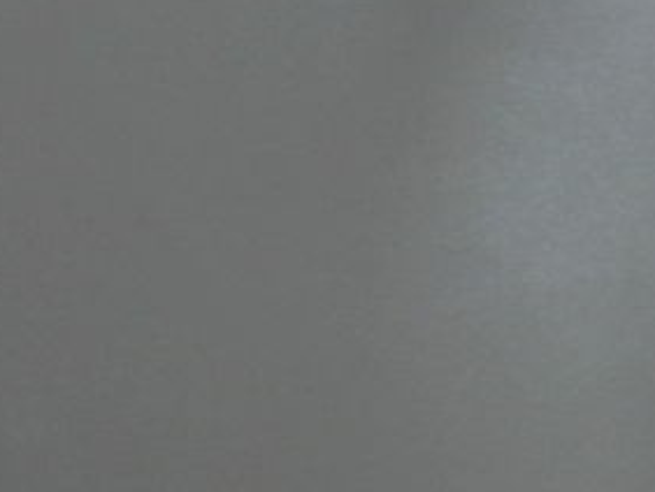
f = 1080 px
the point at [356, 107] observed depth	36.0 cm
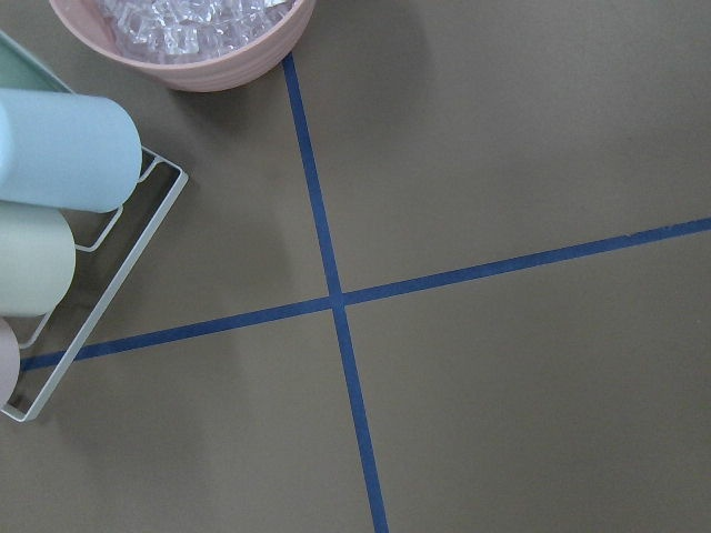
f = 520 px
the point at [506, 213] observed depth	41.1 cm
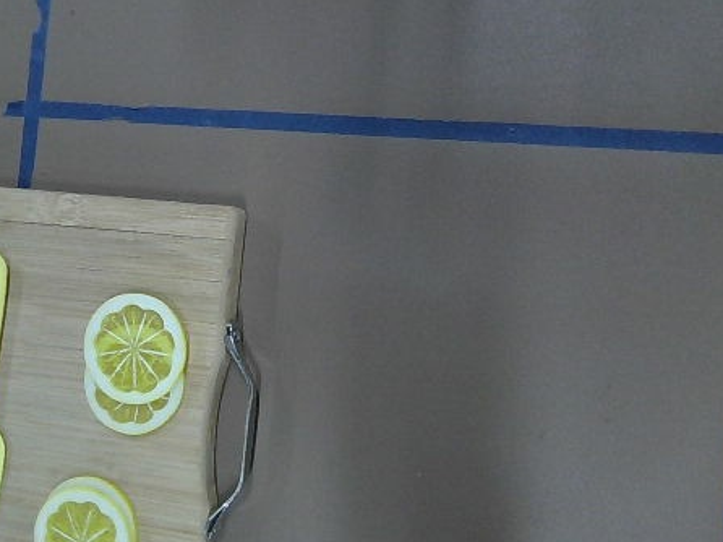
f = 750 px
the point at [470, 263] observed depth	38.7 cm
